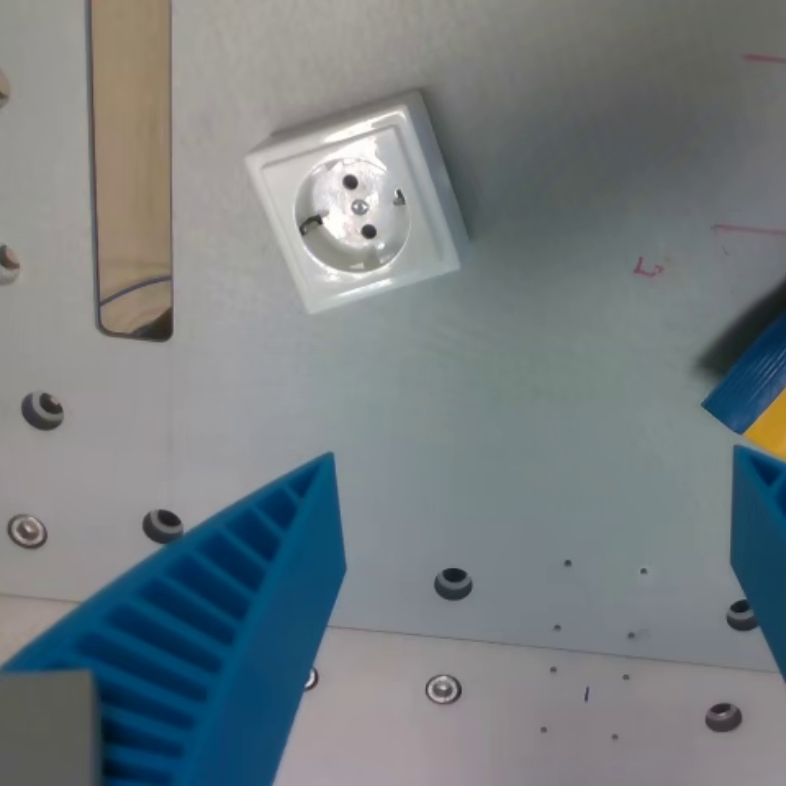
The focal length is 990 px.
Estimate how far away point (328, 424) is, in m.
0.439
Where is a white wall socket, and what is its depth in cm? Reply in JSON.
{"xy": [354, 187], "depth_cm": 36.2}
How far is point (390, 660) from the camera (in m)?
0.487
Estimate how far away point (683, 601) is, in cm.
47.5
